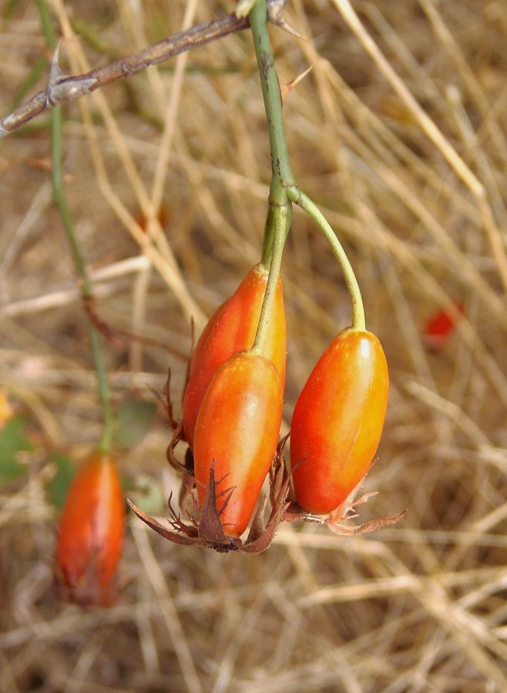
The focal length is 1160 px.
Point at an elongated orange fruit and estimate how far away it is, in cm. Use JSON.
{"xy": [233, 339], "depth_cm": 14.1}
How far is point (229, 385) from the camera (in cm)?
13.3
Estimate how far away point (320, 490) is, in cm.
13.8
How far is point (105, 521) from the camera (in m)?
0.18
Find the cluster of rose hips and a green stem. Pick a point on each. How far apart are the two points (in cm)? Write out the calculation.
Cluster of rose hips: at (255, 421), depth ≈ 13.3 cm
Green stem: at (279, 238), depth ≈ 13.4 cm
Difference across the image ≈ 2.1 cm
Depth difference = 13.4 − 13.3 = 0.1 cm
Straight-line distance = √(difference across the image² + depth difference²) = √(2.1² + 0.1²) = 2.1 cm
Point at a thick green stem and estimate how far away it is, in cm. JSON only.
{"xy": [272, 103], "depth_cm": 13.2}
